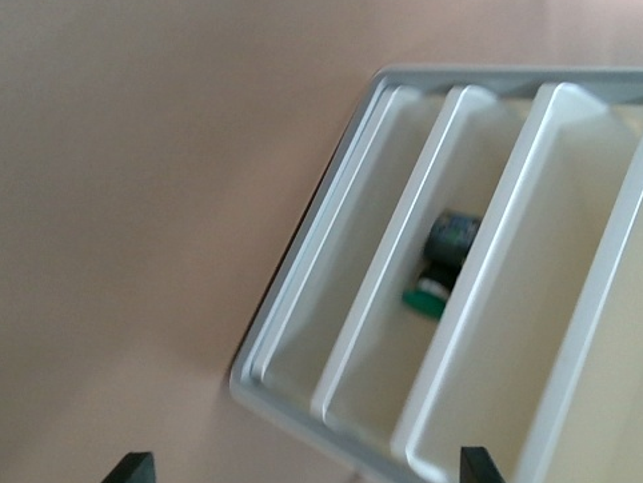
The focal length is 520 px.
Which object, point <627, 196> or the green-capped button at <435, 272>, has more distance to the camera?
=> the green-capped button at <435, 272>
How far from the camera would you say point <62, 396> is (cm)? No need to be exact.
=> around 30 centimeters
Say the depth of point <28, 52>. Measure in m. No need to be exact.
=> around 0.25 meters
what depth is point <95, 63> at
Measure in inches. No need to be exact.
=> around 11 inches
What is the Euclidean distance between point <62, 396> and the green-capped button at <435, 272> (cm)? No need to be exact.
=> around 25 centimeters
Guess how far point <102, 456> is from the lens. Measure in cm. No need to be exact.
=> around 33 centimeters
